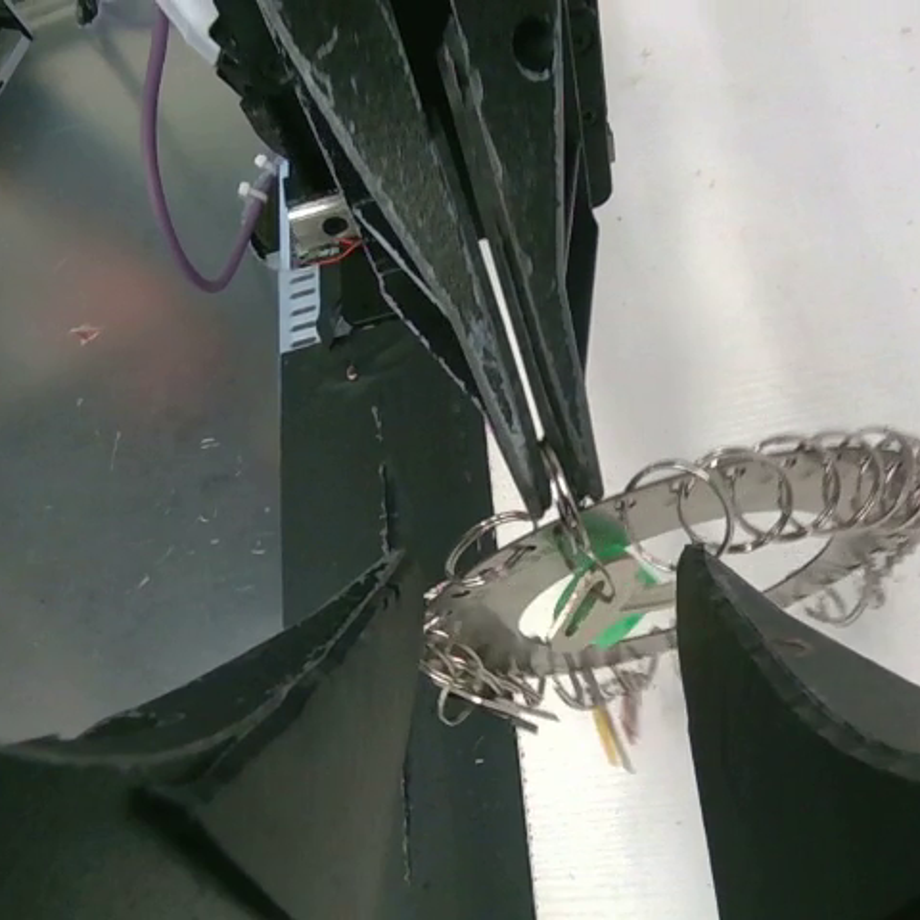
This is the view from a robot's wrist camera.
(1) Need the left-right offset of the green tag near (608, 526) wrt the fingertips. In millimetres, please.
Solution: Best guess: 12 millimetres right.
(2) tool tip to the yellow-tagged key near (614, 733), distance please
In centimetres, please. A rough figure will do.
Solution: Around 26 centimetres, I'd say.
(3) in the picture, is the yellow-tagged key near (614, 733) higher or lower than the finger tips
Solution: In the picture, the yellow-tagged key near (614, 733) appears lower than the finger tips.
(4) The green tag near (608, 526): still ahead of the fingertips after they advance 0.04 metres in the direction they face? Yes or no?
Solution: No
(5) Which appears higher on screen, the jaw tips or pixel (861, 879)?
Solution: The jaw tips are higher in the picture.
